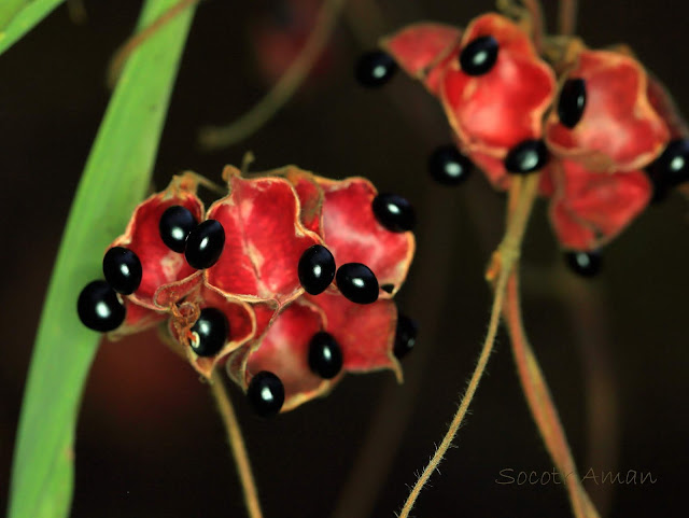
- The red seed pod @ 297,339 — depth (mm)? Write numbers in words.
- one hundred forty-eight millimetres
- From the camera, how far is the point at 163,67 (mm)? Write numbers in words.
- one hundred fifty-three millimetres
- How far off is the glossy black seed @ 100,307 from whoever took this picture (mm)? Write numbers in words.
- one hundred forty millimetres
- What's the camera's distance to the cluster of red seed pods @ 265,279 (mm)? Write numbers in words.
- one hundred forty-two millimetres
